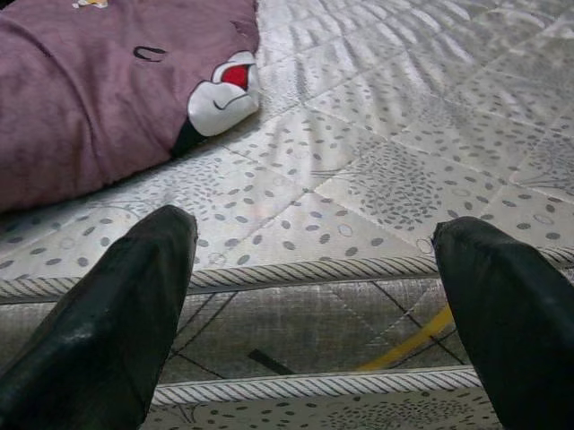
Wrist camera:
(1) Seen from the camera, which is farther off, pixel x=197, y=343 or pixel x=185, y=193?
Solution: pixel x=185, y=193
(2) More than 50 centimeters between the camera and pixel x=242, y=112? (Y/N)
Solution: N.
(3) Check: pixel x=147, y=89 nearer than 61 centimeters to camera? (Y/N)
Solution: Y.
